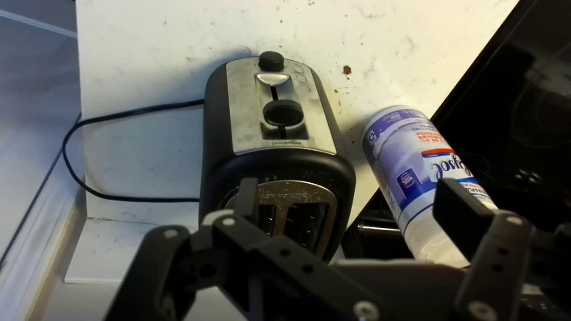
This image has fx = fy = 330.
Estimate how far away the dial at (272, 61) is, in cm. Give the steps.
Physical size ~ 2.7 cm
Endpoints: (258, 61), (283, 61)
Apparent size = 283 - 258 = 25 px
Depth = focal length * physical size / apparent size = 330 * 2.7 / 25 = 35.6 cm
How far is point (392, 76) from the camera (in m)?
0.44
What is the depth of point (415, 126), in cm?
43.7
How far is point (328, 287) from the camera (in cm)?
7.6
